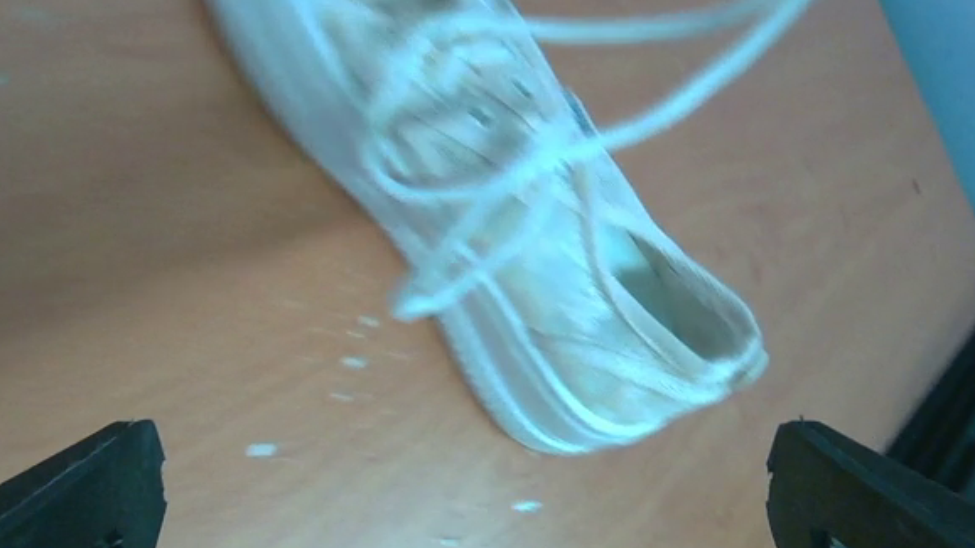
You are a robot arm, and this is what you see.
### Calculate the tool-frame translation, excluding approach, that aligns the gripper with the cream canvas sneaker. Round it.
3 cm left, then 5 cm up

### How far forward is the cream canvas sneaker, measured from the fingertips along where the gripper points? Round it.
14 cm

